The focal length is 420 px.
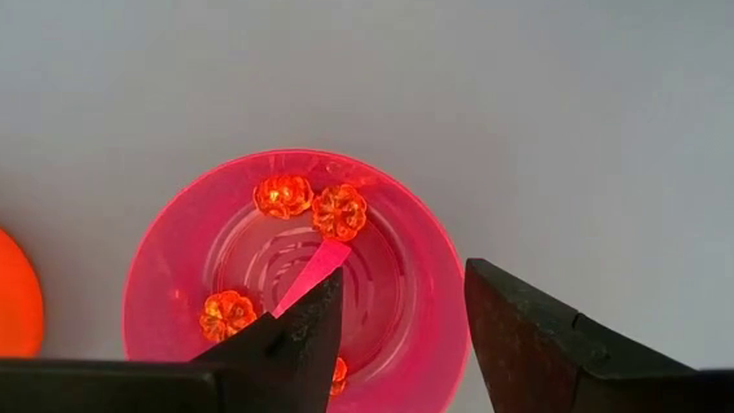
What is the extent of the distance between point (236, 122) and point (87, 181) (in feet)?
0.233

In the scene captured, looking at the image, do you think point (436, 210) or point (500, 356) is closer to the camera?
point (500, 356)

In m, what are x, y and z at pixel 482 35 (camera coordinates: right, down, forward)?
(0.051, -0.075, 0.185)

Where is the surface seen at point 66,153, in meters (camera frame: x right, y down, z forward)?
(-0.132, -0.023, 0.178)

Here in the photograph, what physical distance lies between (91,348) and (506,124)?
8.41 inches

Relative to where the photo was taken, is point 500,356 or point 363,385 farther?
point 363,385

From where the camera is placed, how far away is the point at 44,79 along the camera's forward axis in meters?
0.175

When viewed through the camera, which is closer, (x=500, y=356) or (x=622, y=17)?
(x=500, y=356)

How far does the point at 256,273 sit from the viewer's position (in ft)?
0.604

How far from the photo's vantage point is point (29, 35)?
0.569 feet

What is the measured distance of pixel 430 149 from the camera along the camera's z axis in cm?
18.7

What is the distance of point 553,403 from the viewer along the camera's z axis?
65 mm

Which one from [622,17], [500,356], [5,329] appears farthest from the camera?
[622,17]

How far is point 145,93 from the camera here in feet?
0.585

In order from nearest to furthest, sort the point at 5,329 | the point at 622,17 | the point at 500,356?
the point at 500,356
the point at 5,329
the point at 622,17

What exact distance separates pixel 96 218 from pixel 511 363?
0.595 feet

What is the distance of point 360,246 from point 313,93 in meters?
0.070

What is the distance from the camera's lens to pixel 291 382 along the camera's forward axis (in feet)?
0.189

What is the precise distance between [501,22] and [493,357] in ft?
0.502

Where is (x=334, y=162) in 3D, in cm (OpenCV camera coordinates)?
(-1.2, -1.6, 15.1)

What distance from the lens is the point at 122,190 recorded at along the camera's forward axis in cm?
18.1

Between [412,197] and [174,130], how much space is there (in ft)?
0.363

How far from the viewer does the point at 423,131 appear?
187 millimetres
